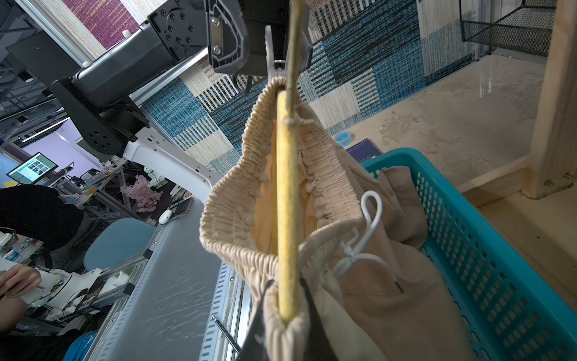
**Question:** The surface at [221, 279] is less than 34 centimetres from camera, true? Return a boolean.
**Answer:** False

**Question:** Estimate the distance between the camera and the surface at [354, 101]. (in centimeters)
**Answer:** 69.2

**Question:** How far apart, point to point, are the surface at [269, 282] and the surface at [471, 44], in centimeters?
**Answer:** 86.4

